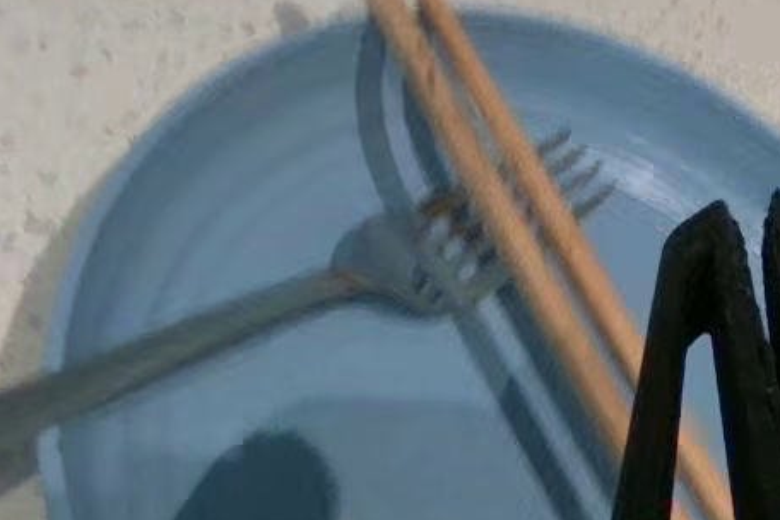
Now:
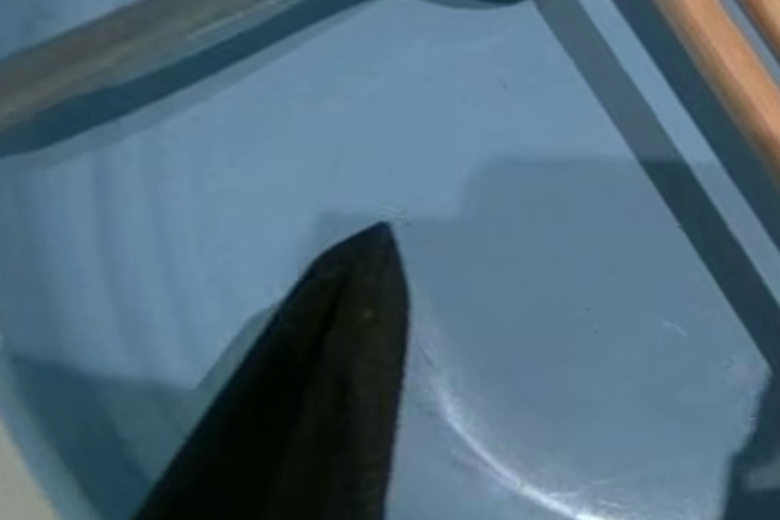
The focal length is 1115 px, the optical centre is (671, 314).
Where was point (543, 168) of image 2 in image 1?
[447, 444]
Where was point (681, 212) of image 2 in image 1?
[546, 485]
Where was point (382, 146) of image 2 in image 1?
[330, 420]
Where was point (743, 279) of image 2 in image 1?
out of view
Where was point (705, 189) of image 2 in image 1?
[565, 468]
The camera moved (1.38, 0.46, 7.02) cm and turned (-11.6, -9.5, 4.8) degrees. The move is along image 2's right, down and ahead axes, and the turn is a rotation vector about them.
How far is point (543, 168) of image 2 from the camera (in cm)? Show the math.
In image 1: (447, 444)
Lens distortion: small
Corrected for the turn = (447, 444) rotated by (11.6, 9.5, -4.8) degrees = (638, 227)
Shift in x = 638 - 543 = 95 px
Pixels from centre = 638 - 671 = -33 px
Depth = (focal length · move right - pixels from centre · move ahead) / shift = (1115 · 1.38 - (-33) · 7.02) / 95 = (1538.7 - (-231.66)) / 95 = 1770.36 / 95 = 18.6 cm
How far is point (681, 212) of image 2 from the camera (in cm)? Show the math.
In image 1: (546, 485)
Lens distortion: small
Corrected for the turn = (546, 485) rotated by (11.6, 9.5, -4.8) degrees = (737, 259)
Shift in x = 737 - 681 = 56 px
Pixels from centre = 737 - 671 = 66 px
Depth = (focal length · move right - pixels from centre · move ahead) / shift = (1115 · 1.38 - 66 · 7.02) / 56 = (1538.7 - 463.32) / 56 = 1075.38 / 56 = 19.2 cm
